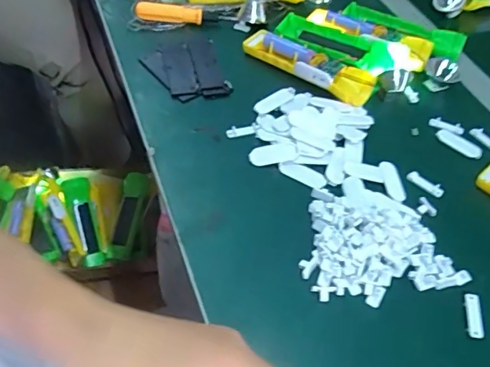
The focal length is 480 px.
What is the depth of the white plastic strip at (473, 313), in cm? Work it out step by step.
Edges: (471, 293), (476, 339)
Real size ≈ 3.8 cm
Apparent size = √((476 − 471)² + (339 − 293)²) = 46 px
Depth = focal length × real size / apparent size = 480 × 3.8 / 46 = 39.7 cm
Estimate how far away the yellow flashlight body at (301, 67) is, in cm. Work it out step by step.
Edges: (243, 41), (372, 94)
Real size ≈ 16.4 cm
Apparent size = √((372 − 243)² + (94 − 41)²) = 139 px
Depth = focal length × real size / apparent size = 480 × 16.4 / 139 = 56.6 cm
